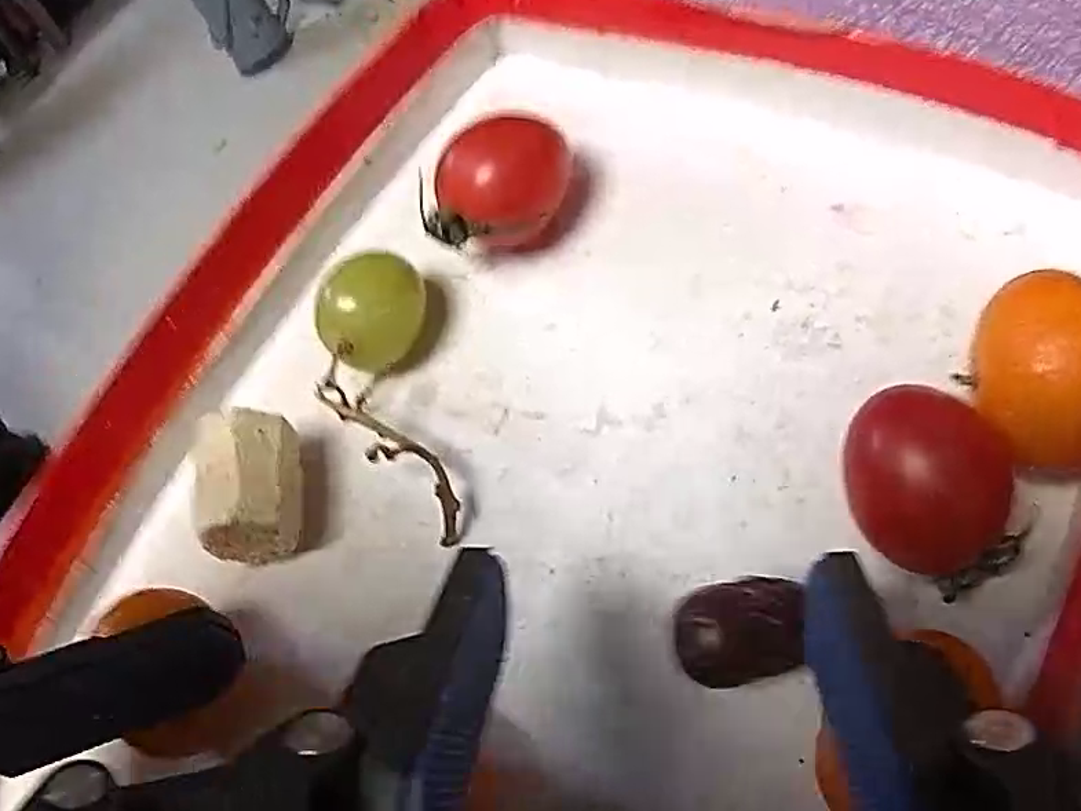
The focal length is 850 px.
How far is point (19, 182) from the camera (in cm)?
206.6
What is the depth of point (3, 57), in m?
2.570
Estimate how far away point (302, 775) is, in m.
0.069
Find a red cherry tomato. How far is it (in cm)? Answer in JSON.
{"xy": [921, 460], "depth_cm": 13.0}
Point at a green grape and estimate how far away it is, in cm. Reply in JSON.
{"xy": [371, 304], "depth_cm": 17.9}
